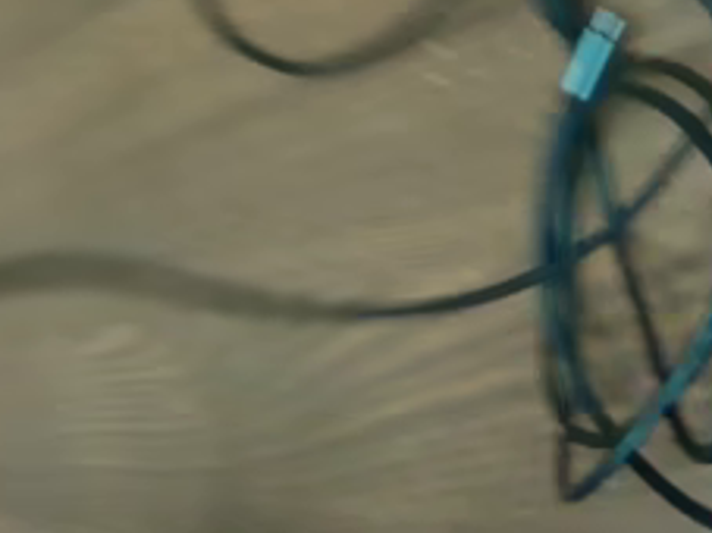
### is the spot at pixel (x=453, y=474) closer than 0.8 m to the camera
(yes/no)
Yes

### Quick one: depth of the spot at pixel (x=79, y=409)?
It's roughly 0.63 m from the lens.

### what is distance of the spot at pixel (x=67, y=76) to the camera
0.57 m.

### Is the spot at pixel (x=189, y=130) further back in the scene than the spot at pixel (x=381, y=4)? (yes/no)
Yes

### How far away from the viewer does the spot at pixel (x=98, y=242) sit?
Around 0.58 m.

### Find the distance between the spot at pixel (x=381, y=4) and the spot at pixel (x=79, y=409).
Around 0.36 m, point to point.

### How long would a straight line from the spot at pixel (x=51, y=365) to the spot at pixel (x=98, y=242) be?
It's about 0.11 m.

